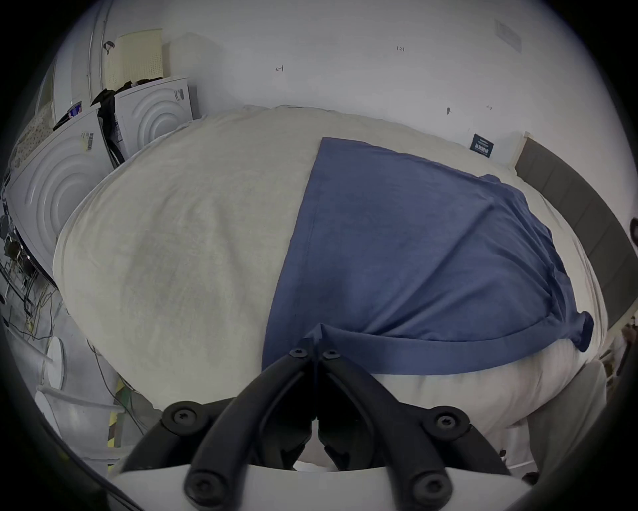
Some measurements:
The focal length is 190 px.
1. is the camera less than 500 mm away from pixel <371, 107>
no
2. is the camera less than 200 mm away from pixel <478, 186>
no
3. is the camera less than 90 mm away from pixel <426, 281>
no
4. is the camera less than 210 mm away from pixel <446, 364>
yes
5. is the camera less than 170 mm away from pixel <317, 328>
yes
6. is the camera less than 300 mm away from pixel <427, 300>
yes
